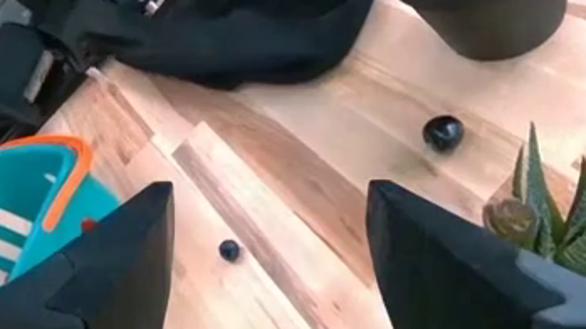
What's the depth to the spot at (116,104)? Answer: 23.1 in
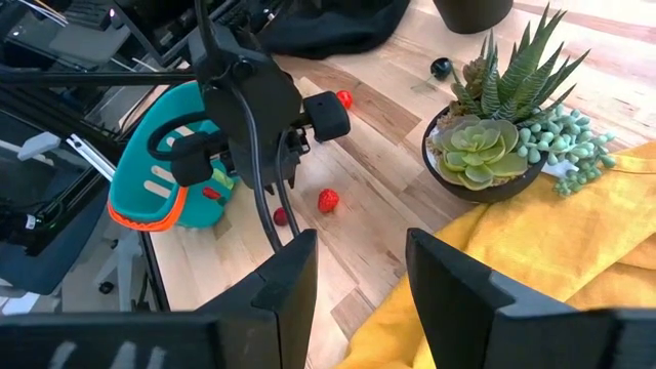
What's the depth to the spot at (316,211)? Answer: 15.8 in
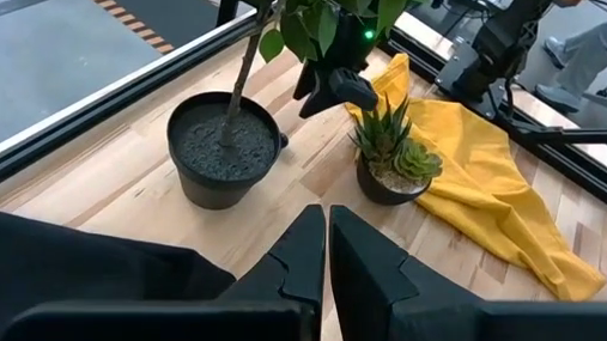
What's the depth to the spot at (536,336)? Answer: 1.5 in
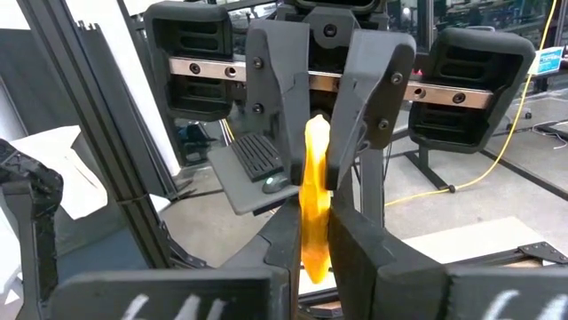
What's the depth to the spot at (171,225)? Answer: 105.7 in
